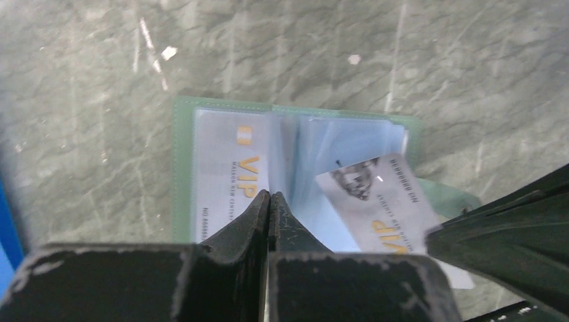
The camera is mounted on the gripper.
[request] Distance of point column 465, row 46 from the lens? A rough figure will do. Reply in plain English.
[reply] The range from the camera to point column 465, row 46 is 19 centimeters.
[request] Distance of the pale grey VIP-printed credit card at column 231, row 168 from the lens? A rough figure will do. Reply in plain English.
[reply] The range from the camera to the pale grey VIP-printed credit card at column 231, row 168 is 19 centimeters.
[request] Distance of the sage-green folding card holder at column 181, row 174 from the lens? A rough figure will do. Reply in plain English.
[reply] The range from the camera to the sage-green folding card holder at column 181, row 174 is 18 centimeters.
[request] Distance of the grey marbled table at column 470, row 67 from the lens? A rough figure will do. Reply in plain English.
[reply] The range from the camera to the grey marbled table at column 470, row 67 is 19 centimeters.
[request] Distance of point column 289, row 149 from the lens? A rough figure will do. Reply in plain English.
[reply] The range from the camera to point column 289, row 149 is 19 centimeters.
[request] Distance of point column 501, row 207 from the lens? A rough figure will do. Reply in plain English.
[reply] The range from the camera to point column 501, row 207 is 12 centimeters.
